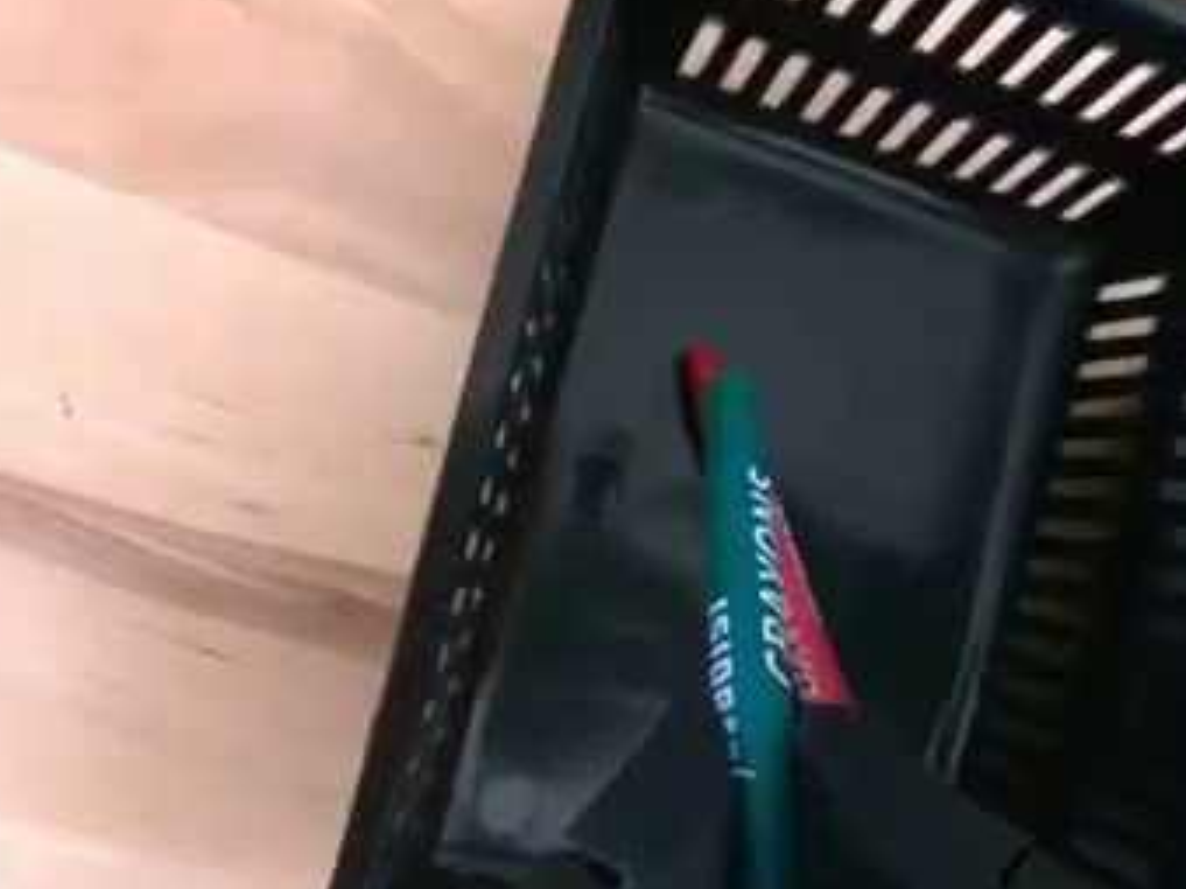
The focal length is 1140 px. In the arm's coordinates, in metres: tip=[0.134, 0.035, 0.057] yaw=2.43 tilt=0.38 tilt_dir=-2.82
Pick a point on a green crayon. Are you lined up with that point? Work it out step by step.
Green crayon: at (750, 673)
Where the gripper would land: (637, 654)
Gap right in the picture ≈ -0.004 m
Gap up in the picture ≈ 0.007 m
Picture right, in the arm's axes = (cos(yaw), sin(yaw)) = (cos(2.43), sin(2.43)) = (-0.757, 0.653)
Picture up, in the arm's axes = (-sin(yaw), cos(yaw)) = (-0.653, -0.757)
Move = gap right × picture right + gap up × picture up = -0.004 × (-0.757, 0.653) + 0.007 × (-0.653, -0.757) = (-0.002, -0.008) m
New position = tip + move = (0.134, 0.035) + (-0.002, -0.008) = (0.132, 0.027) m
Distance to move = √((-0.002)² + (-0.008)²) = 0.008 m
Lined up (within 0.02 m)? 0.008 < 0.02, so yes
